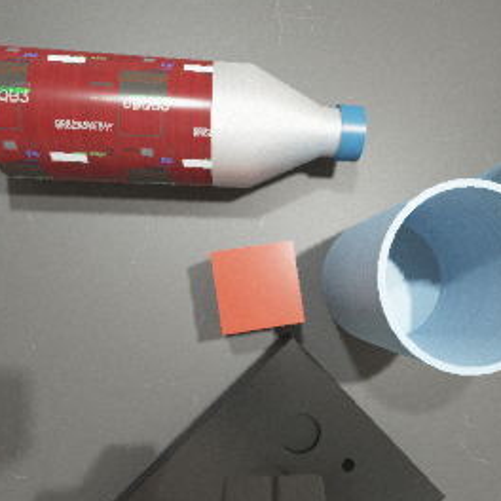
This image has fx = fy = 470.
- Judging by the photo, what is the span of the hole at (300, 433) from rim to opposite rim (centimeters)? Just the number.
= 2.3
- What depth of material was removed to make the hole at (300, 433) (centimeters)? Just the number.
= 0.6
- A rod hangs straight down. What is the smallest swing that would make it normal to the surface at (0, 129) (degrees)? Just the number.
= 32
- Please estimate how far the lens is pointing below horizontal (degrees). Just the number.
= 84
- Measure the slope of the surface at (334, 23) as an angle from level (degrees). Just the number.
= 0
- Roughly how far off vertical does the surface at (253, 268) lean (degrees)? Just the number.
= 90
